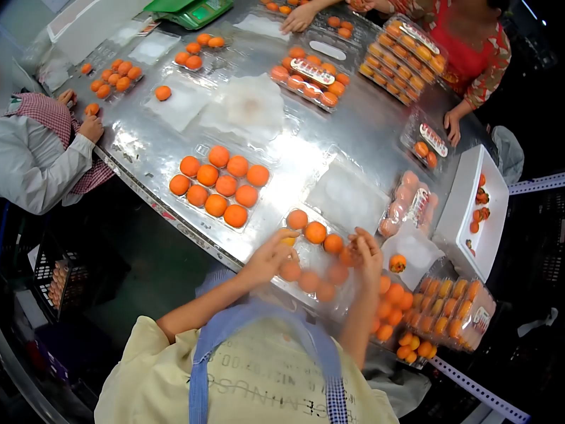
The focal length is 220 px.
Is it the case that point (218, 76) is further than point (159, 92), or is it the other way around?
point (218, 76)

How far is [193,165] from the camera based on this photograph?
1.563 feet

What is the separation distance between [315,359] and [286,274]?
25.6 cm

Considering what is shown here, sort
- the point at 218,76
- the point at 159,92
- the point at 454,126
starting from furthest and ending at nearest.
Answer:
1. the point at 454,126
2. the point at 218,76
3. the point at 159,92

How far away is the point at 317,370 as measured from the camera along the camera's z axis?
0.720 feet

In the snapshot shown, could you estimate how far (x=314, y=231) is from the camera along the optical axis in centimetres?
49.8

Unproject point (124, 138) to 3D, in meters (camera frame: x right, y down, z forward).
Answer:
(-0.468, -0.220, 0.496)

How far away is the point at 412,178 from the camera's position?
535mm

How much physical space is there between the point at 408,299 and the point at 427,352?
24.2 cm

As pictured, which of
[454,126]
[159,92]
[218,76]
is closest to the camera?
[159,92]

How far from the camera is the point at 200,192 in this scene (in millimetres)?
478

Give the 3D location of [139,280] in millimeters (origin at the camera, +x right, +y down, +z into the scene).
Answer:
(-935, 455, 1153)

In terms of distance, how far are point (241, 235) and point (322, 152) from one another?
302mm

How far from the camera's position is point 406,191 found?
0.532 metres

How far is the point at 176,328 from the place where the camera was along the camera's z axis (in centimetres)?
30.3

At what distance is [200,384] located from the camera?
157 millimetres

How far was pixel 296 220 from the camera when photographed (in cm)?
50.8

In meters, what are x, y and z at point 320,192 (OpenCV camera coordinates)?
(0.096, -0.049, 0.539)

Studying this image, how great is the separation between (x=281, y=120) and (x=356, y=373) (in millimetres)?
589

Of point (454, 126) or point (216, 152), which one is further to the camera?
point (454, 126)

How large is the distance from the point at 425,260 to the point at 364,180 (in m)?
0.297

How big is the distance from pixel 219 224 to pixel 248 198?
0.097m

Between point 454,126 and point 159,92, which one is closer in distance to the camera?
point 159,92
